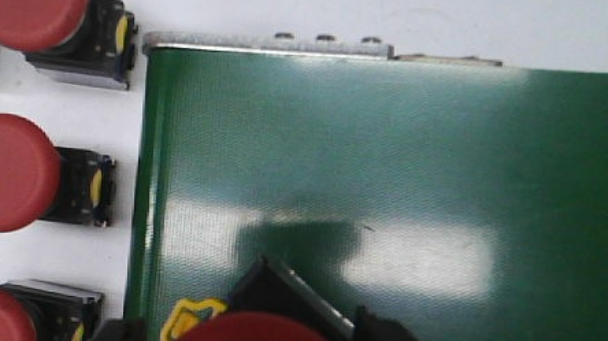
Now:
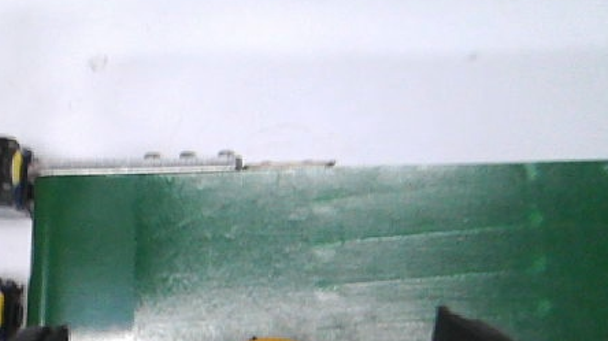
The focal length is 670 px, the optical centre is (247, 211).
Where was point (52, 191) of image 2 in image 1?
[169, 65]
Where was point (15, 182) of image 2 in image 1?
[119, 50]
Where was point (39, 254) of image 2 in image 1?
[150, 134]
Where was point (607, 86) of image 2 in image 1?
out of view
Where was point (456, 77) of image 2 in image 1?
out of view
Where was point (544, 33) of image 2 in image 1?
out of view
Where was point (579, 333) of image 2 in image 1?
out of view
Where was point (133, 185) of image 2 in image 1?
[263, 66]
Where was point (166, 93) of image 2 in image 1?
out of view
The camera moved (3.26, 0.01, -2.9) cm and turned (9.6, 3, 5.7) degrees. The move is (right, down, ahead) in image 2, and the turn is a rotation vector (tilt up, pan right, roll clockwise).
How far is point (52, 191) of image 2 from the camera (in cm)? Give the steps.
In image 1: (169, 65)
Lens distortion: small
Corrected for the turn = (169, 65) rotated by (-9.6, -3, -5.7) degrees = (127, 189)
Disparity in x = 127 - 52 = 75 px
Pixels from centre = 127 - 247 = -120 px
Depth = (focal length · move right - pixels from centre · move ahead) / disparity = (670 · 3.26 - (-120) · (-2.9)) / 75 = (2184.2 - 348) / 75 = 1836.2 / 75 = 24.5 cm
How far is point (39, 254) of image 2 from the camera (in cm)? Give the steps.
In image 1: (150, 134)
Lens distortion: small
Corrected for the turn = (150, 134) rotated by (-9.6, -3, -5.7) degrees = (113, 258)
Disparity in x = 113 - 39 = 74 px
Pixels from centre = 113 - 247 = -134 px
Depth = (focal length · move right - pixels from centre · move ahead) / disparity = (670 · 3.26 - (-134) · (-2.9)) / 74 = (2184.2 - 388.6) / 74 = 1795.6 / 74 = 24.3 cm
